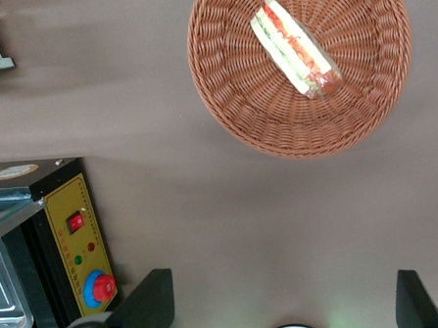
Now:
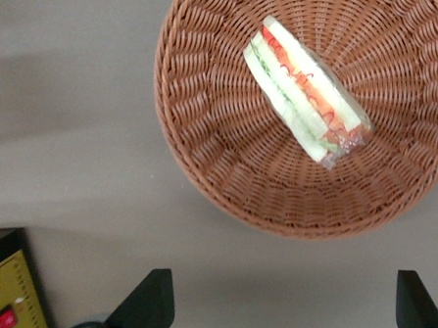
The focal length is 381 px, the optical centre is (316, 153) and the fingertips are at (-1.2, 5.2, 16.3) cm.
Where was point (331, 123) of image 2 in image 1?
[312, 68]
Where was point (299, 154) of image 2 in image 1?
[290, 98]
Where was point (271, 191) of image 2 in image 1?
[270, 125]
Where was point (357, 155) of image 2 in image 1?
[332, 98]
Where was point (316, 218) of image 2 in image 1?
[303, 143]
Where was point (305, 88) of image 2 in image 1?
[294, 46]
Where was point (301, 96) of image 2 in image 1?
[292, 52]
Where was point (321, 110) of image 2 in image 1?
[305, 60]
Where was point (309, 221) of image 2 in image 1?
[297, 145]
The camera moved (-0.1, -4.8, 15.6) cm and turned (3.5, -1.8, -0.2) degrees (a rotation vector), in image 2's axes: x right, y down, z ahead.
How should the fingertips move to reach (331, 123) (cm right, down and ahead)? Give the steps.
Same point in image 1: (312, 68)
Lens distortion: small
Without the rotation = (312, 68) rotated by (-3.5, 1.8, 0.2) degrees = (324, 92)
Shift in y = 92 - 123 = -31 px
Pixels from centre = 92 - 153 = -61 px
Depth = (focal length × move down - pixels from centre × move ahead) / shift = (381 × (-4.8) - (-61) × 15.6) / (-31) = (-1828.8 - (-951.6)) / (-31) = -877.2 / (-31) = 28.3 cm
Right of the camera = (x - centre x) × depth / focal length = (331 - 316) × 28.3 / 381 = 1.1 cm
Down from the camera = (y - centre y) × depth / focal length = (123 - 153) × 28.3 / 381 = -2.2 cm
Offset = (right, down, depth) - fingertips = (1.1, -2.2, 28.3) - (-1.2, 5.2, 16.3) = (2.3, -7.4, 12.0) cm
Between the fingers? no
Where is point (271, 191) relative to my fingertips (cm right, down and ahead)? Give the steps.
Same point in image 1: (270, 125)
Lens distortion: small
Without the rotation = (270, 125) rotated by (-3.5, 1.8, 0.2) degrees = (282, 148)
Shift in y = 148 - 191 = -43 px
Pixels from centre = 148 - 153 = -5 px
Depth = (focal length × move down - pixels from centre × move ahead) / shift = (381 × (-4.8) - (-5) × 15.6) / (-43) = (-1828.8 - (-78)) / (-43) = -1750.8 / (-43) = 40.7 cm
Right of the camera = (x - centre x) × depth / focal length = (271 - 316) × 40.7 / 381 = -4.8 cm
Down from the camera = (y - centre y) × depth / focal length = (191 - 153) × 40.7 / 381 = 4.1 cm
Offset = (right, down, depth) - fingertips = (-4.8, 4.1, 40.7) - (-1.2, 5.2, 16.3) = (-3.6, -1.1, 24.4) cm
Between the fingers? no
